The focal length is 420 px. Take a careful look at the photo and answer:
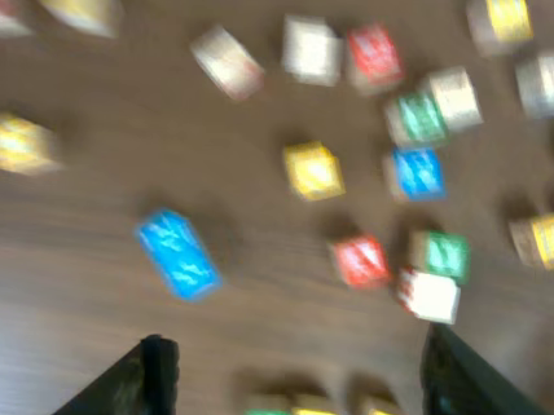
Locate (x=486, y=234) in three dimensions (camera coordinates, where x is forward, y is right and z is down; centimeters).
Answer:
(35.7, 18.0, 2.3)

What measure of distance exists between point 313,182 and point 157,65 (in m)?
0.168

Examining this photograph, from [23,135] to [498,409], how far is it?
351mm

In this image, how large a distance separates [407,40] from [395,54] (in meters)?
0.046

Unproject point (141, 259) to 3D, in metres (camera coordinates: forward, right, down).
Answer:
(0.347, -0.111, 0.043)

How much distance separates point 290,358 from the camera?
13.61 inches

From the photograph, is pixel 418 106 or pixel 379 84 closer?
pixel 418 106

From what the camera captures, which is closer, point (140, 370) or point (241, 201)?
point (140, 370)

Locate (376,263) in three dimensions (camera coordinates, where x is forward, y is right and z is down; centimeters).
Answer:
(32.2, 7.6, 4.3)

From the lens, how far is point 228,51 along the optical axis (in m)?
0.326

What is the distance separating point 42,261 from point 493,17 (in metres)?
0.418

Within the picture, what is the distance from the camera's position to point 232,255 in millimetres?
349

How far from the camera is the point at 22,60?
13.91 inches

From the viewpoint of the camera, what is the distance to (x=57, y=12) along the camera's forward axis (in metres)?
0.356

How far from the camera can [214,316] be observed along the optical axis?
1.135ft

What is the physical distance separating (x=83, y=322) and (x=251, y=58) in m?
0.251

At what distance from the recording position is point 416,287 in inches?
12.73

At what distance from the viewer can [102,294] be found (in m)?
0.345

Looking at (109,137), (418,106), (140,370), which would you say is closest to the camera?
(140,370)

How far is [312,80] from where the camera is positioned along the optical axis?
1.178ft

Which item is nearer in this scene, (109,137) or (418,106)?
(418,106)

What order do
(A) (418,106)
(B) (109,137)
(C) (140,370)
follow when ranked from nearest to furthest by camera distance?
(C) (140,370)
(A) (418,106)
(B) (109,137)

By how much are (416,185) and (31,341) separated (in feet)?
1.089
